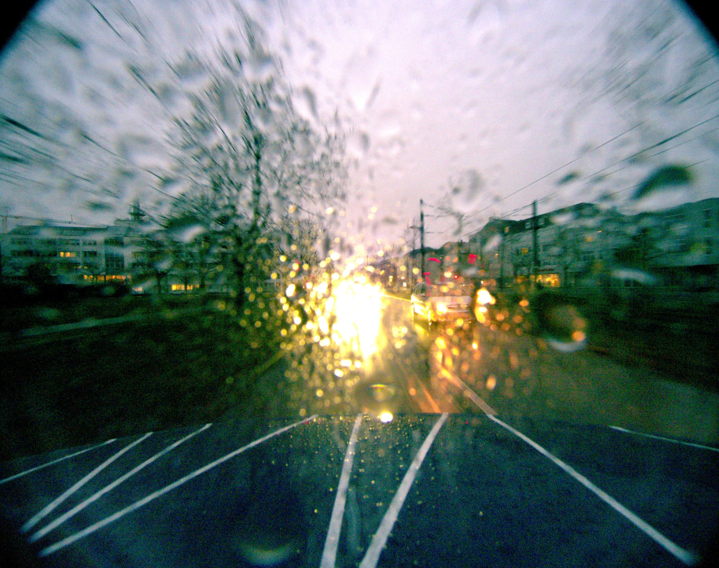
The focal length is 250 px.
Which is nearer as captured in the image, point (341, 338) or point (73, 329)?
point (341, 338)

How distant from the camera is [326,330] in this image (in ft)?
31.5

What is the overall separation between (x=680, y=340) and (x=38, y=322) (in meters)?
24.1

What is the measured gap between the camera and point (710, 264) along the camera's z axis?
3291 cm

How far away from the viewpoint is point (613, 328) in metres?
7.67

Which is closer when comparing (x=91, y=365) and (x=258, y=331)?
(x=91, y=365)

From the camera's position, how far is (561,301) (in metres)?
17.4

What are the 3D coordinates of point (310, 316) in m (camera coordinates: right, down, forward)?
(-2.67, 1.54, 13.26)

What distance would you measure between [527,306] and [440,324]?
28.1 feet

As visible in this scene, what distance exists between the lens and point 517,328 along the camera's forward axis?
7773mm

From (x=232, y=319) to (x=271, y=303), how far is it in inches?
478

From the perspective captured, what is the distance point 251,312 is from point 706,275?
5495 centimetres

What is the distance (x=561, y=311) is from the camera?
1175 centimetres

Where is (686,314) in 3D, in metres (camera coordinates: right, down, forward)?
(12.96, 1.11, 10.05)

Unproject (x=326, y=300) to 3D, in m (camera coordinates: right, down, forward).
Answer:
(-3.62, 1.42, 26.45)

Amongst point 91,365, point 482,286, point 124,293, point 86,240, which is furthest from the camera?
point 86,240

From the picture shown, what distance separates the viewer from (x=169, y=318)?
13.1 meters

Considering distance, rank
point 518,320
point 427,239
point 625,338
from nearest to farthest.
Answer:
point 625,338
point 518,320
point 427,239

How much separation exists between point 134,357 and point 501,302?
19.3m

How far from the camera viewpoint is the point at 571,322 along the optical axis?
8.91m

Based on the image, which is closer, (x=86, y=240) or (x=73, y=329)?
(x=73, y=329)

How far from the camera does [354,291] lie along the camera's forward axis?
2032 cm

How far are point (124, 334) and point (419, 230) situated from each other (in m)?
18.9
